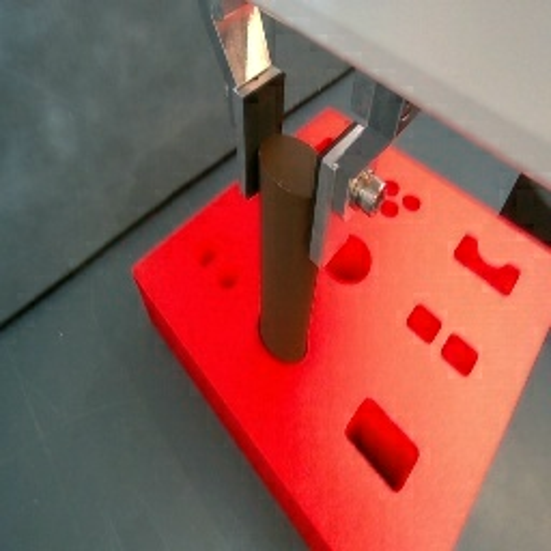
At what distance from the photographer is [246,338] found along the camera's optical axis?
8.48 inches

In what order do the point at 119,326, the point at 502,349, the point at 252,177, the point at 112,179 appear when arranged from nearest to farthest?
the point at 252,177
the point at 502,349
the point at 119,326
the point at 112,179

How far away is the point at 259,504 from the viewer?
21.4cm

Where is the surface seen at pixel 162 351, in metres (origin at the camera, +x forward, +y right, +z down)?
(0.268, -0.085, 0.044)

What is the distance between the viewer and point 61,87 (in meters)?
0.295

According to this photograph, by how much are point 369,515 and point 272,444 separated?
55 millimetres

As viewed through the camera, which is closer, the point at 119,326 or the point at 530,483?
the point at 530,483

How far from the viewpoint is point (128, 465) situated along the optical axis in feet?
0.742

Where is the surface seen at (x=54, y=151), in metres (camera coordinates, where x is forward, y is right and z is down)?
(0.292, -0.188, -0.083)

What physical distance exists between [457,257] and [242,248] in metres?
0.171

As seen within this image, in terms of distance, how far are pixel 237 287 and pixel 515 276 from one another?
0.200 m

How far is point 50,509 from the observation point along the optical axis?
0.214m

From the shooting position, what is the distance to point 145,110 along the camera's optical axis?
0.332 m

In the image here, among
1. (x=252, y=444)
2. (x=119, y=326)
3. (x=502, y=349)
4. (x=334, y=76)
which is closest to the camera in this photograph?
(x=252, y=444)

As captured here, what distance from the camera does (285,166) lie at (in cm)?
14.1

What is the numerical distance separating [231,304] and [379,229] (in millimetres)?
123

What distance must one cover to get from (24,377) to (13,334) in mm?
37

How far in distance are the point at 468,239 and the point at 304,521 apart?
19.7 cm

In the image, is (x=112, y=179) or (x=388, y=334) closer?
(x=388, y=334)

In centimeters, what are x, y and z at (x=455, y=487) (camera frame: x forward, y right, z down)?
(17.1, 9.5, 8.1)

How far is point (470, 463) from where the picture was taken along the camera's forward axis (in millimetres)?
176

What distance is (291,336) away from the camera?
19.5 cm
